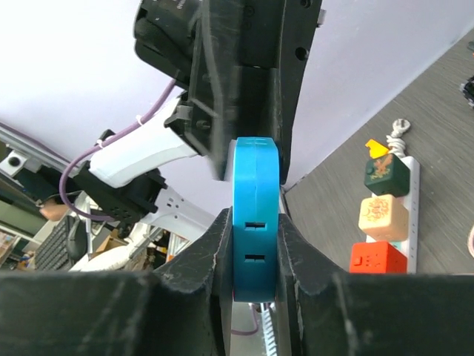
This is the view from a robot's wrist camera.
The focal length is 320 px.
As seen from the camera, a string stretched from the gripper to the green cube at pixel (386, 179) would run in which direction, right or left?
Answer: Right
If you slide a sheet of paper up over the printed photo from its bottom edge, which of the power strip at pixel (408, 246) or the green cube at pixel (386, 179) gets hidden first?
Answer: The power strip
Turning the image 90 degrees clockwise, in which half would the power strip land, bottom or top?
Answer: Bottom
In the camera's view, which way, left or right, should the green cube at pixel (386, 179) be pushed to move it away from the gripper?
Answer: Right
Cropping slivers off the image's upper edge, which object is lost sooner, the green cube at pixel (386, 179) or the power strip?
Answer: The green cube
